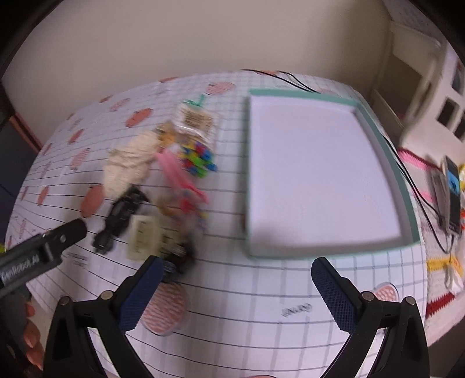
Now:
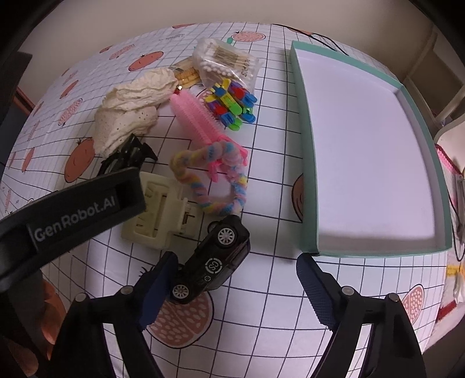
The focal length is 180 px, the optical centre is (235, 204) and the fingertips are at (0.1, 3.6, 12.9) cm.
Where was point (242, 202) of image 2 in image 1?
[201, 229]
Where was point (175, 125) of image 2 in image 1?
[161, 176]
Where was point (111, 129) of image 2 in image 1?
[116, 180]
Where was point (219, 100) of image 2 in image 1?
[186, 157]
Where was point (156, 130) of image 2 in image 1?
[148, 180]
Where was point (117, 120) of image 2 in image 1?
[120, 173]
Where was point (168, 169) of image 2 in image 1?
[157, 208]
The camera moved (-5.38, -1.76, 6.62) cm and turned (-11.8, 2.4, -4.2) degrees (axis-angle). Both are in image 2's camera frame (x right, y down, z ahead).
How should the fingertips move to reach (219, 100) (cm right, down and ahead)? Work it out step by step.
In image 1: (186, 157)
Lens distortion: large, but it has little effect on this depth
With the camera's turn undone = (186, 157) rotated by (11.8, -2.4, 4.2) degrees = (179, 109)
Parallax in x = 179 - 219 = -40 px
Pixels from centre = 179 - 235 = -56 px
Depth = (focal length * move right - pixels from centre * move ahead) / parallax = (180 * (-5.38) - (-56) * 6.62) / (-40) = (-968.4 - (-370.72)) / (-40) = -597.68 / (-40) = 14.9 cm
Right of the camera: about -1.5 cm
Down from the camera: about -9.8 cm
Offset = (right, down, depth) - fingertips = (-1.5, -9.8, 14.9) - (0.1, 3.6, 12.9) = (-1.6, -13.4, 2.0) cm
Is that point where the fingertips would close? no
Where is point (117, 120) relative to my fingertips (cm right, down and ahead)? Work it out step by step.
In image 1: (120, 173)
Lens distortion: too large to triangulate
Estimated depth: about 14.5 cm
Right of the camera: about -12.5 cm
Down from the camera: about -8.9 cm
Offset = (right, down, depth) - fingertips = (-12.5, -8.9, 14.5) - (0.1, 3.6, 12.9) = (-12.6, -12.5, 1.6) cm
Is that point where the fingertips would close? no
